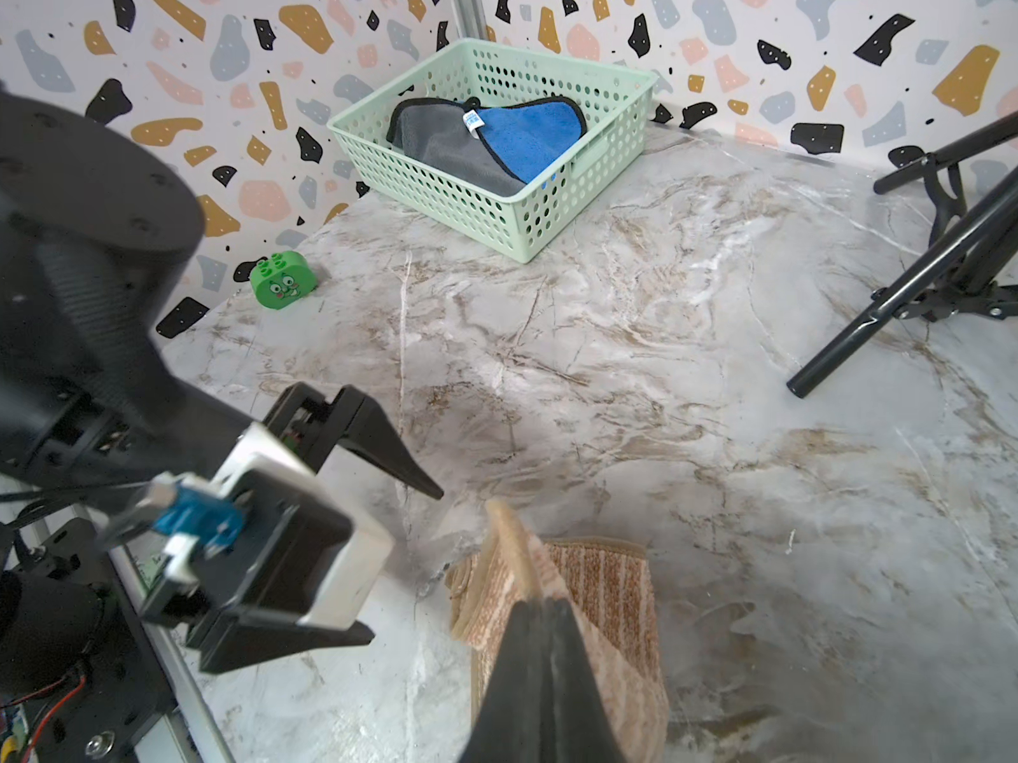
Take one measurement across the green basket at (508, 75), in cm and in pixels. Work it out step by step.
Physical size ≈ 36.7 cm
Opposite edges: (334, 118), (618, 173)
Apparent size = √((618 - 334)² + (173 - 118)²) = 289 px
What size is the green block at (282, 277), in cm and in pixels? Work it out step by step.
Physical size ≈ 6.1 cm
Opposite edges: (255, 294), (306, 264)
Apparent size = √((306 - 255)² + (294 - 264)²) = 59 px
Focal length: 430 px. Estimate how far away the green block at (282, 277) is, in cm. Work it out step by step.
Depth = focal length × physical size / apparent size = 430 × 6.1 / 59 = 44.5 cm
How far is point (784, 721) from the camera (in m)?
0.231
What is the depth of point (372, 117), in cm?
57.0
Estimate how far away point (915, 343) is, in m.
0.341
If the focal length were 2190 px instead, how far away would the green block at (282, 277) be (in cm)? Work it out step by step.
Depth = focal length × physical size / apparent size = 2190 × 6.1 / 59 = 226.4 cm
